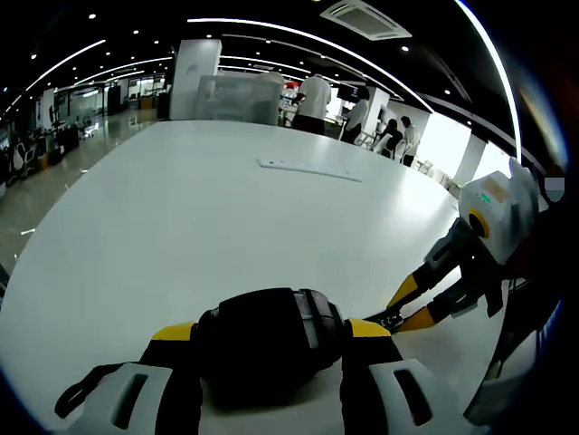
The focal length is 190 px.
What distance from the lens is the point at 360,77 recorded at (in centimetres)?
425.4

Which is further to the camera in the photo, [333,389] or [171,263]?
[171,263]

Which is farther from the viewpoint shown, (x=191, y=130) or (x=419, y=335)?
(x=191, y=130)

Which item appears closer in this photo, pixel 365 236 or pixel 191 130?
pixel 365 236

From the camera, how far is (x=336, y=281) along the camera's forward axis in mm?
198

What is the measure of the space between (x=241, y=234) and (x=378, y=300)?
7.04 inches

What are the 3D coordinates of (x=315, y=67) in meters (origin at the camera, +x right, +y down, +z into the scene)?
(1.070, -5.113, 4.405)

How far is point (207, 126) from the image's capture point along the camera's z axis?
62.1 centimetres

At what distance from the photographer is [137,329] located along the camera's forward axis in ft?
0.37

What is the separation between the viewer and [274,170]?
38.3 cm

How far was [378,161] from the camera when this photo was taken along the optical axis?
0.71 meters

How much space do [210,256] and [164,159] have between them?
11.96 inches

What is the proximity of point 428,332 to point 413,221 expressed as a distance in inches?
10.75

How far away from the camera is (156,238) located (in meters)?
0.19

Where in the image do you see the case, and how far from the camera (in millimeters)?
[270,340], 67 millimeters

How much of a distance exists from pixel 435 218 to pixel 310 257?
447 mm

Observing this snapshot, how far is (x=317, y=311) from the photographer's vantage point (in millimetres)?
81

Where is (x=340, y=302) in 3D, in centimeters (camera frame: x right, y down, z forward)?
(6.0, 7.4, 17.8)
